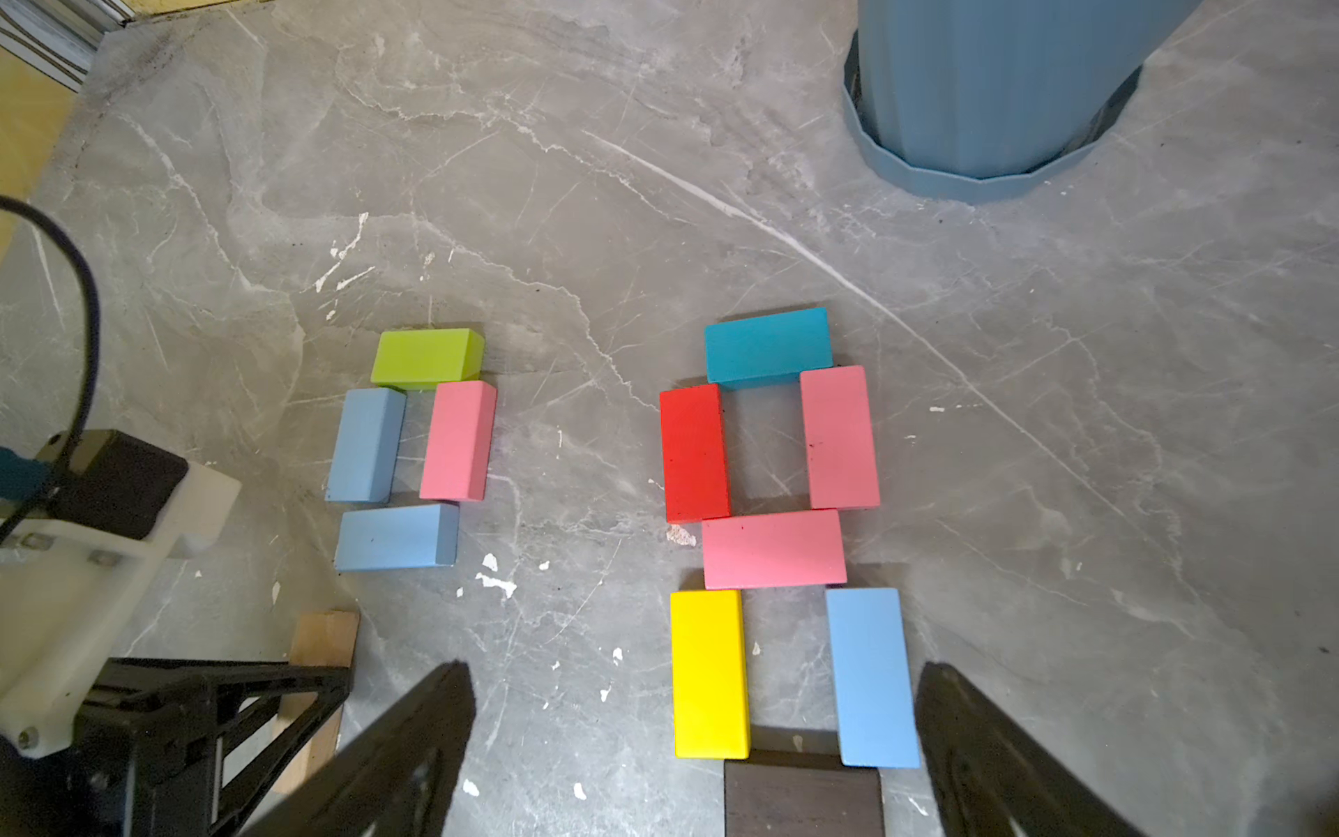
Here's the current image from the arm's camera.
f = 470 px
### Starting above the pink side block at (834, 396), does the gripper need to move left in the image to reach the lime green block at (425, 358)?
yes

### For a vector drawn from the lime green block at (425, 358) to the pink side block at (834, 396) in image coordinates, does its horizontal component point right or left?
right

